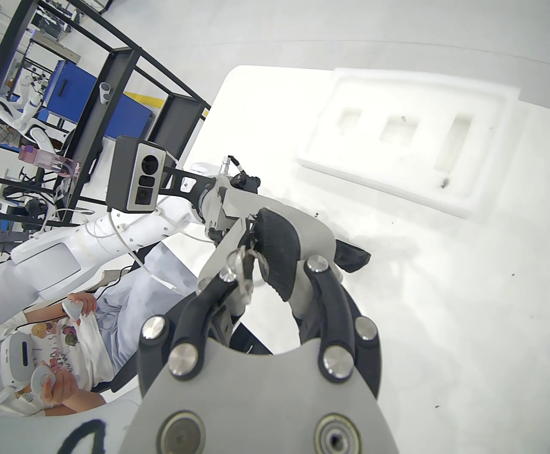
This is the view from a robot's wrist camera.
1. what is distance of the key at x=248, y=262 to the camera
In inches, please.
Depth: 3.8 in.
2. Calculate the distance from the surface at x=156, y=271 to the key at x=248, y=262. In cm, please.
Approximately 61.6 cm.
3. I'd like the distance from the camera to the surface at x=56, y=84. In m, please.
Somewhere near 1.252 m.
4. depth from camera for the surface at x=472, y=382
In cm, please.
Close to 25.5 cm.
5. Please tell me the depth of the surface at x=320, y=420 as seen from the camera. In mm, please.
Roughly 46 mm from the viewpoint.
